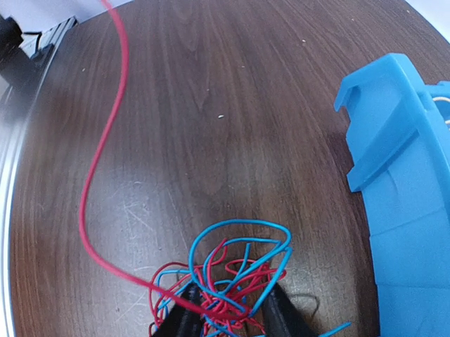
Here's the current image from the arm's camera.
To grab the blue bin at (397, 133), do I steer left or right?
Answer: right
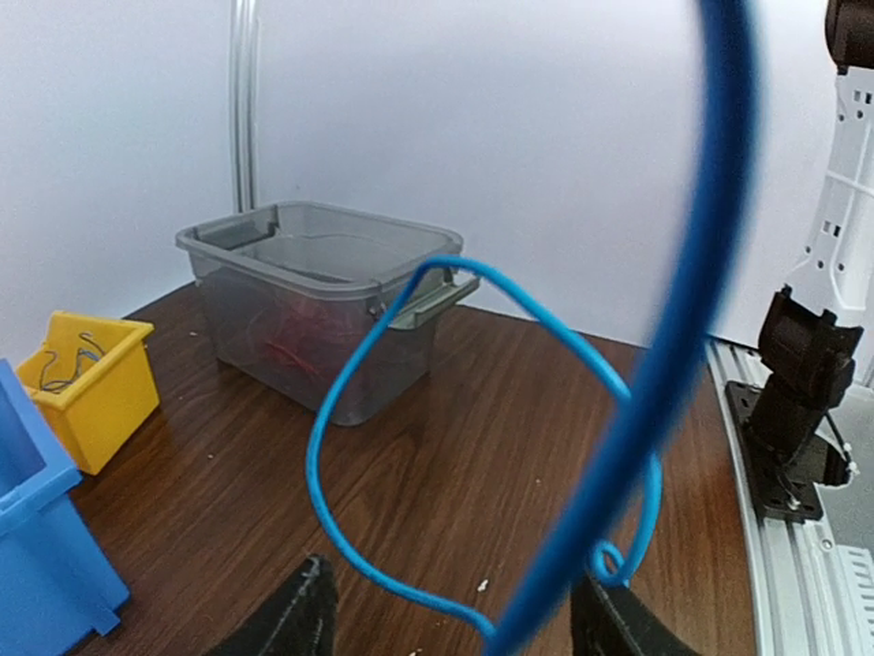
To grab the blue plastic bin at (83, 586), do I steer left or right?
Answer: left
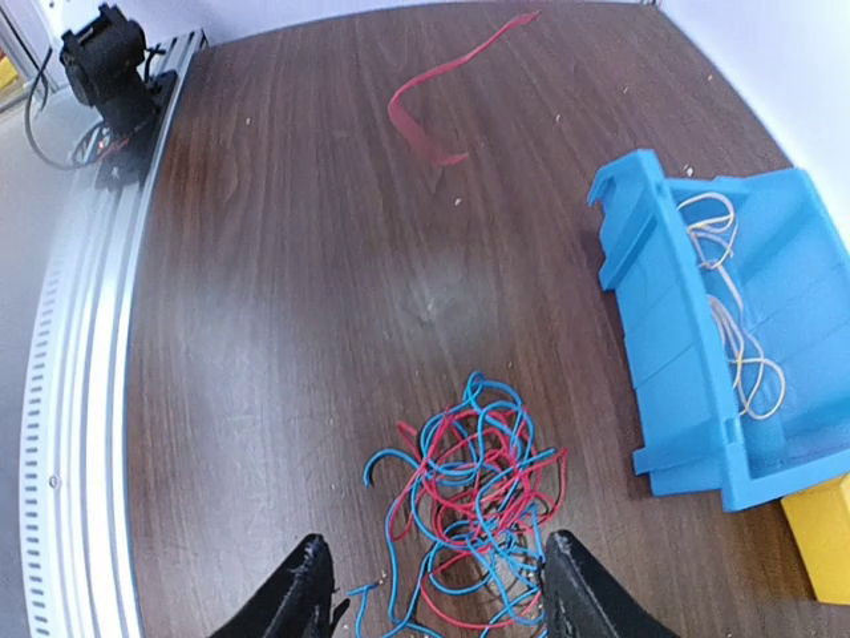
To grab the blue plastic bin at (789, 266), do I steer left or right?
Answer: right
